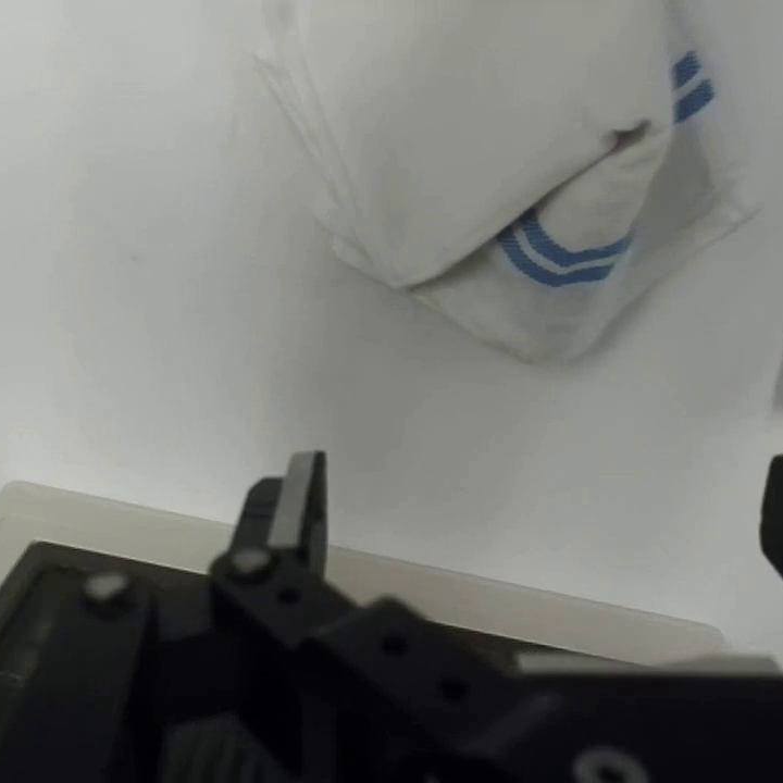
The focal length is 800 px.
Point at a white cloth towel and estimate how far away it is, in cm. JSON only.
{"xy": [523, 150], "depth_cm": 34.3}
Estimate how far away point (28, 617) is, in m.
0.421
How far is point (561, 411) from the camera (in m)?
0.451
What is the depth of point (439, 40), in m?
0.338
